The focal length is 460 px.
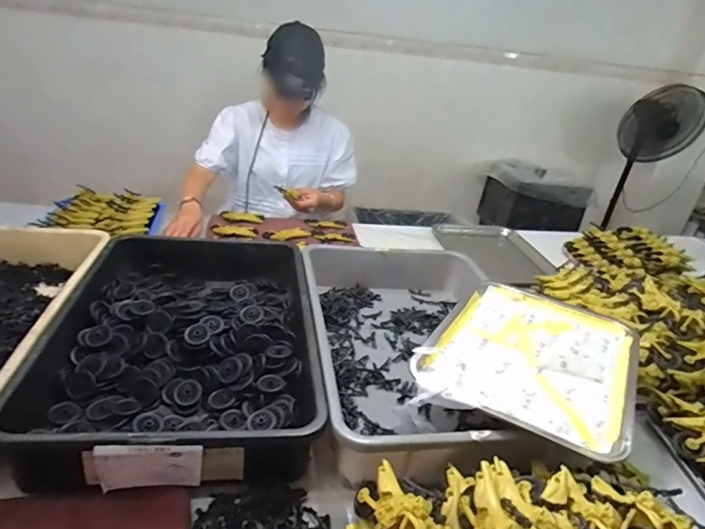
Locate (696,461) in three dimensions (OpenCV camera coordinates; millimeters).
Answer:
(467, 268, 647)

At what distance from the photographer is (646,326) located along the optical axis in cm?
83.6

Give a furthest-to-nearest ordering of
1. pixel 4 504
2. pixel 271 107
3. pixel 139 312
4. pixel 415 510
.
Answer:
1. pixel 271 107
2. pixel 139 312
3. pixel 4 504
4. pixel 415 510

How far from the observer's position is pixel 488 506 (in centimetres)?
40.2

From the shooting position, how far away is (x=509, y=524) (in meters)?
0.368

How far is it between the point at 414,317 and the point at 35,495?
653mm

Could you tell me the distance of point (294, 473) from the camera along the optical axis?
1.873 feet

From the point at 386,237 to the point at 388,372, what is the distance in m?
0.598

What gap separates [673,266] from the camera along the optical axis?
114.2cm

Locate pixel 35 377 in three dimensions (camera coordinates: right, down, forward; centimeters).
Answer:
(-38.2, 13.7, 54.7)

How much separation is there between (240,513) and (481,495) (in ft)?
0.865

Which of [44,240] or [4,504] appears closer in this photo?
[4,504]

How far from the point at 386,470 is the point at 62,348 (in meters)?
0.460

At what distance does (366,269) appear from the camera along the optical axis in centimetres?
98.8

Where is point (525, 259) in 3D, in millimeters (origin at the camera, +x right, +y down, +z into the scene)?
(504, -16, 1376)

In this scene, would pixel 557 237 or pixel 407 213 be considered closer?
pixel 557 237

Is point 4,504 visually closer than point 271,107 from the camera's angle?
Yes

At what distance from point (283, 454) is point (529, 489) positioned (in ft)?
0.935

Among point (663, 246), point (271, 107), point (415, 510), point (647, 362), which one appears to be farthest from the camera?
point (271, 107)

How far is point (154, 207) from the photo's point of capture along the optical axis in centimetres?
117.3

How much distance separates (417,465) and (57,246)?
2.551 feet

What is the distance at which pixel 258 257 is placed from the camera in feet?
3.128

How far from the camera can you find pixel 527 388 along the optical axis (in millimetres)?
617
